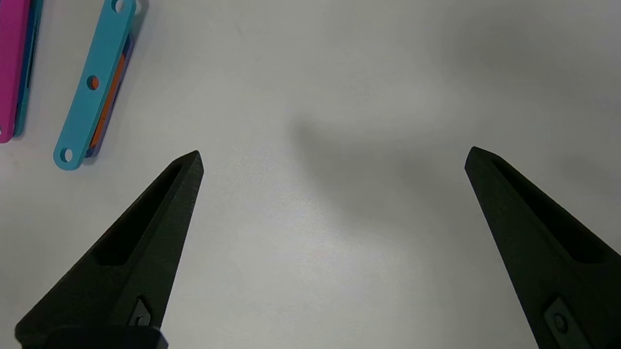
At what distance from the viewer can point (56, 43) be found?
0.230 metres

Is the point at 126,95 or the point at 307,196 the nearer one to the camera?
the point at 307,196

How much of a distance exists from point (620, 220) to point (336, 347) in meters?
0.158

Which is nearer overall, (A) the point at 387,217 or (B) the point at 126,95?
(A) the point at 387,217

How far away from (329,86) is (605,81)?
13.3 cm

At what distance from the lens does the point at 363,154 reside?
19.0cm

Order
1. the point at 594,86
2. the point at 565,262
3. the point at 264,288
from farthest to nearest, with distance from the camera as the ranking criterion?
the point at 264,288
the point at 594,86
the point at 565,262

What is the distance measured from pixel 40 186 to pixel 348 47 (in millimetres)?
231

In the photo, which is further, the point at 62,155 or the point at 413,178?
the point at 62,155

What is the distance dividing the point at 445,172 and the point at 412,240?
0.132ft

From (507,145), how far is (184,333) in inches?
8.65

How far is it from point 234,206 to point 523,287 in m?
0.155

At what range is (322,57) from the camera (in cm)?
19.2

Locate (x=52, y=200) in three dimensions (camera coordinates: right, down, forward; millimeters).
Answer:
(-180, 18, 238)

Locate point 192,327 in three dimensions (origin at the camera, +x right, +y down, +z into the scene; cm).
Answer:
(-7.6, 9.8, 21.8)

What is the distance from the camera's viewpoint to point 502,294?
7.00 inches

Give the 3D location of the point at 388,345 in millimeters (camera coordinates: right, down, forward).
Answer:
(43, 95, 191)

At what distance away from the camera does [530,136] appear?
172 mm

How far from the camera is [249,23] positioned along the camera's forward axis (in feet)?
0.658

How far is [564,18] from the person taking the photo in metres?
0.167

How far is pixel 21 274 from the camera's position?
0.813 ft

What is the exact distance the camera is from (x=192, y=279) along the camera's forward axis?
0.216m

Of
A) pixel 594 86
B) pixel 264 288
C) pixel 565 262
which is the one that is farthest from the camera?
pixel 264 288
